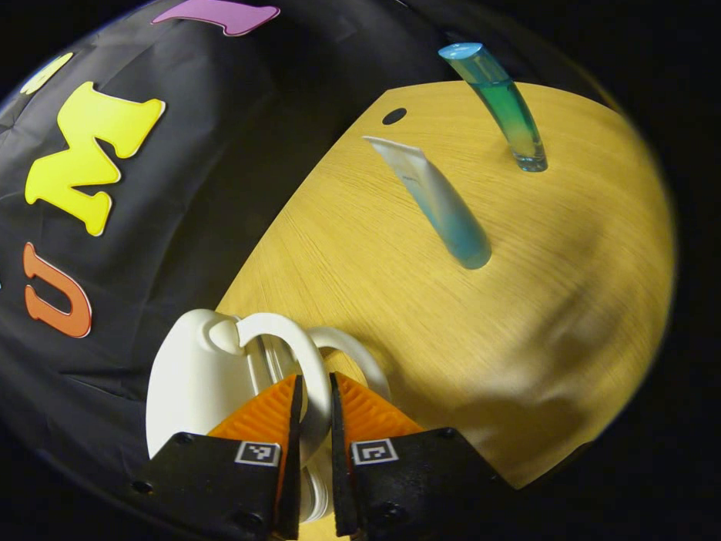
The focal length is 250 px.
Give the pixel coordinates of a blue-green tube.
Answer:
(443, 208)

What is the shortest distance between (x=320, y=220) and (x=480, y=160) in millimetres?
246

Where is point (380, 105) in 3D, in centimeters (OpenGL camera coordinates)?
(6.1, 39.5, -40.7)

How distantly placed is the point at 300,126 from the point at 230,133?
135 millimetres

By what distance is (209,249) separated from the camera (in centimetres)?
43.3

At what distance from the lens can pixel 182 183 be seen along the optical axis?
0.331 metres

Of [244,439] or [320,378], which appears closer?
[244,439]

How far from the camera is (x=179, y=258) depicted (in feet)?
1.331

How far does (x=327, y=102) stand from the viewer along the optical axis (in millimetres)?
377

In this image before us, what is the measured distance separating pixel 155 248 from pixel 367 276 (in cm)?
43.6

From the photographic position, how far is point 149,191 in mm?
301

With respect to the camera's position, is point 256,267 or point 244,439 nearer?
point 244,439

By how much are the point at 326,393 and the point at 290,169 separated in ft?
1.488

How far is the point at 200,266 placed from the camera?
441 mm

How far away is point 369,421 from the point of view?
80 millimetres

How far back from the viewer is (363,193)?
1.045 feet

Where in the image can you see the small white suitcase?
(189, 378)

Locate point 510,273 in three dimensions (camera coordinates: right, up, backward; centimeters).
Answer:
(11.5, -0.3, -16.0)

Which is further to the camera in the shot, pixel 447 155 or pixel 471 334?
pixel 447 155
